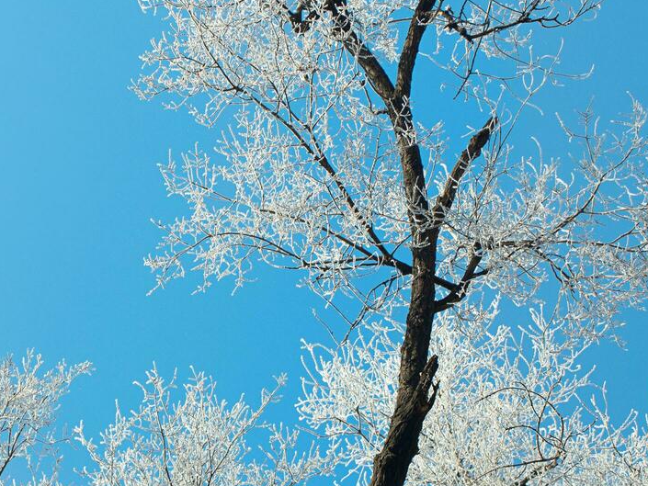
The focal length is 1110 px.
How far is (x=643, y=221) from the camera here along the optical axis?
5396 mm

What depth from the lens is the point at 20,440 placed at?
27.7 ft

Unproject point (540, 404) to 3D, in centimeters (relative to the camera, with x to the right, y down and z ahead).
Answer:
(135, 101, 693)

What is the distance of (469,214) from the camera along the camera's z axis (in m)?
5.09

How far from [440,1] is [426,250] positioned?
1.34 metres

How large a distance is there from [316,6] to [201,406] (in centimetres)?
313

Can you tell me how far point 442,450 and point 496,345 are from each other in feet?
3.30

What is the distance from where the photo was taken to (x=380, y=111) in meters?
5.44

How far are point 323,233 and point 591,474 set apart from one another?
2317 millimetres

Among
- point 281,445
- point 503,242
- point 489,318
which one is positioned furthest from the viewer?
point 281,445

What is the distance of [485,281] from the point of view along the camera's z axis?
17.9 ft

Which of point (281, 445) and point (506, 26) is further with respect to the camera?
point (281, 445)

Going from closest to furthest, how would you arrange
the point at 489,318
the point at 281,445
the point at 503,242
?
the point at 503,242
the point at 489,318
the point at 281,445

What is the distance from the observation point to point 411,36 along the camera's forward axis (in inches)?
217

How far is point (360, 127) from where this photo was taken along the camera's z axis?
550 centimetres

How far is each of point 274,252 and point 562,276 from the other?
1.45 metres

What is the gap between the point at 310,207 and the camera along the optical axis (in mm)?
5443

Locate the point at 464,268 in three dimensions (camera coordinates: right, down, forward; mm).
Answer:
(748, 137, 5903)

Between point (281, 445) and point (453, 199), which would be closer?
point (453, 199)

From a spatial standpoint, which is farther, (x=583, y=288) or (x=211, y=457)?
(x=211, y=457)

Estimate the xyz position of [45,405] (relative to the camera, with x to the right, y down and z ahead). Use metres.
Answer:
(-2.20, 1.29, 8.71)

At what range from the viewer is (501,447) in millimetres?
6899

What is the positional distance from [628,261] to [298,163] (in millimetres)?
1708
